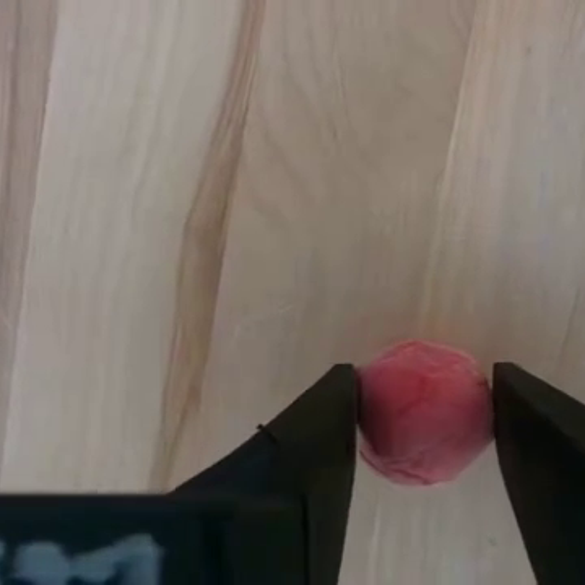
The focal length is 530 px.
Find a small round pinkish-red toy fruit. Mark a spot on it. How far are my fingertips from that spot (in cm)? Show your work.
Where the fingertips would meet: pixel (423, 385), depth ≈ 10.9 cm
Small round pinkish-red toy fruit: pixel (426, 405), depth ≈ 10.1 cm
Forward = object depth - fingertip depth = 10.1 - 10.9 = -0.8 cm
Right of the fingertips ≈ 0.0 cm
Down from the fingertips ≈ 0.3 cm
Total distance = sqrt(forward^2 + right^2 + down^2) = sqrt((-0.8)^2 + 0.0^2 + 0.3^2) = 0.9 cm
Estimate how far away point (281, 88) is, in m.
0.119
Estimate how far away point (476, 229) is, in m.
0.119
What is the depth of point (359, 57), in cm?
11.7
